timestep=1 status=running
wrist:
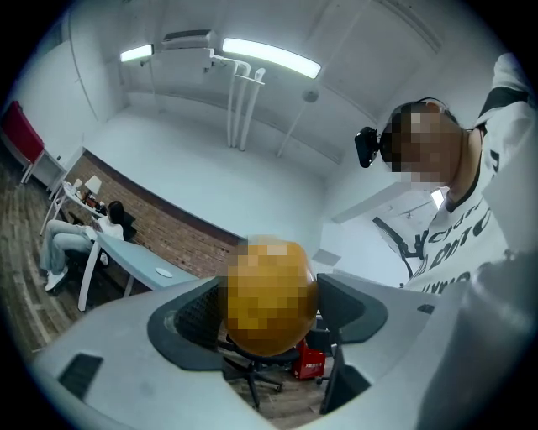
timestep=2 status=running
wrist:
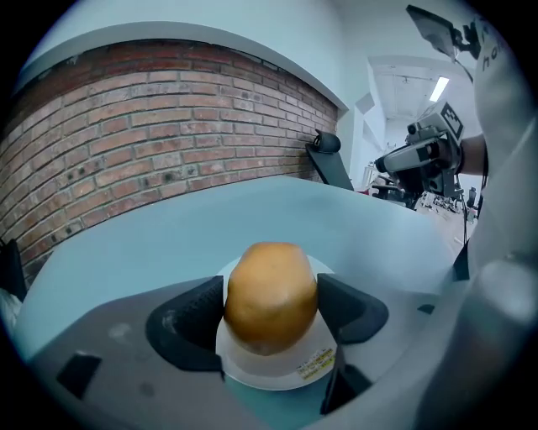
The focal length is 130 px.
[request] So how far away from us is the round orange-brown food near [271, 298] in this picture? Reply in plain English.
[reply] The picture puts the round orange-brown food near [271, 298] at a depth of 62 mm.
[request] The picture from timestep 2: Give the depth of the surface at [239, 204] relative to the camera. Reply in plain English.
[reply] The z-distance from the camera to the surface at [239, 204] is 379 mm.
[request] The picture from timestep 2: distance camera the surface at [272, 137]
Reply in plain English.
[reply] The surface at [272, 137] is at a depth of 686 mm.
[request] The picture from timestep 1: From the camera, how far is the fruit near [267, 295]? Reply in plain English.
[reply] The camera sees the fruit near [267, 295] at a depth of 67 mm.
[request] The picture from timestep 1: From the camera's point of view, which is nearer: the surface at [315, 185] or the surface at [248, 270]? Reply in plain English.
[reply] Looking at the surface at [315, 185] and the surface at [248, 270], what sits nearer the lens is the surface at [248, 270].
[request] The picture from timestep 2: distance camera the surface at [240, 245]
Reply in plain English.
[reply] The estimated depth of the surface at [240, 245] from the camera is 214 mm.
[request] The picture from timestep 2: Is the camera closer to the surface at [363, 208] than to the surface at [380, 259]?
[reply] No.
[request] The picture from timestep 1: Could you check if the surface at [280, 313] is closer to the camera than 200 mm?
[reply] Yes.
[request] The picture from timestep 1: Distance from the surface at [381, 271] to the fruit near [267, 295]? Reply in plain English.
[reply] The distance of the fruit near [267, 295] from the surface at [381, 271] is about 3178 mm.
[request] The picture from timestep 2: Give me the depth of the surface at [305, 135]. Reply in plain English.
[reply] The distance from the camera to the surface at [305, 135] is 870 mm.
